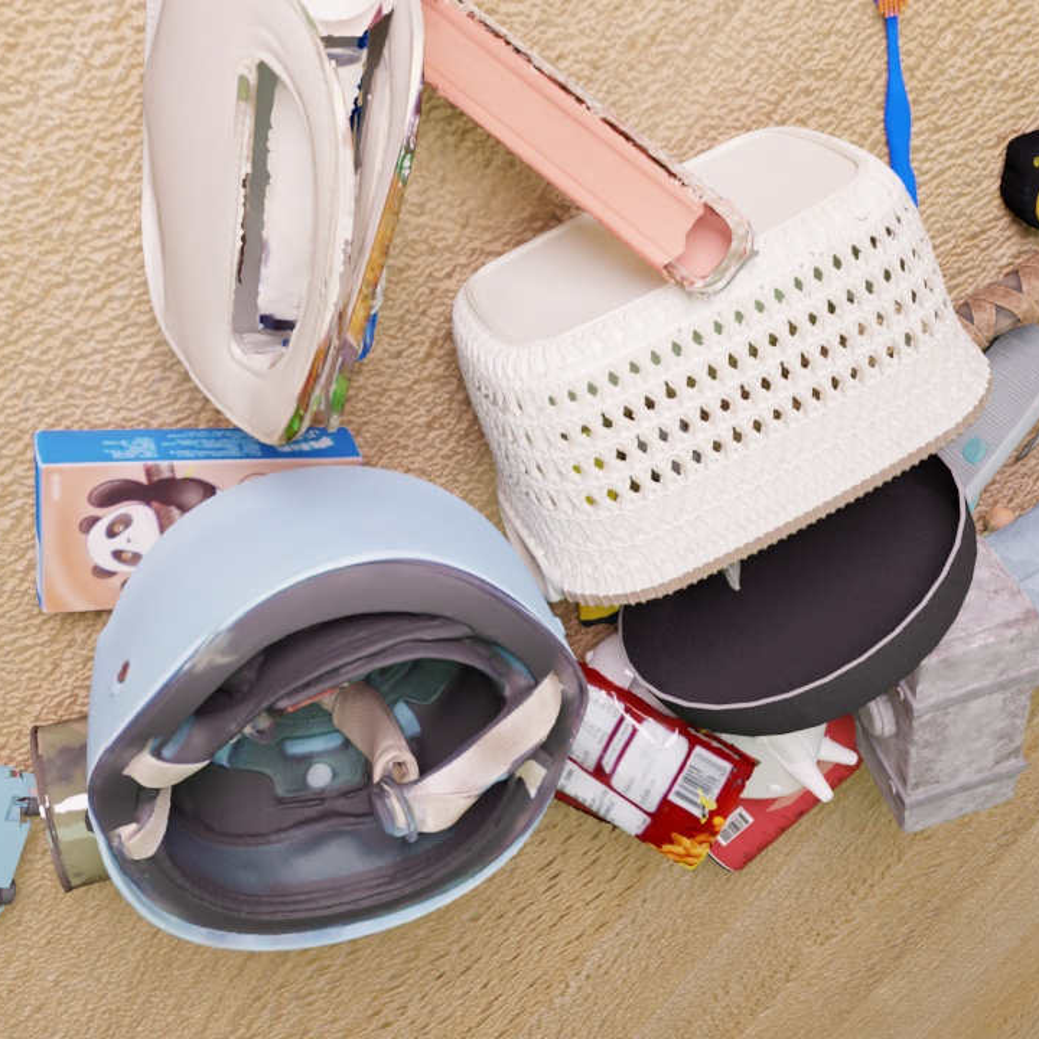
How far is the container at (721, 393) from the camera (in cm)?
63.5
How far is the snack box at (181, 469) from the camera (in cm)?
66.0
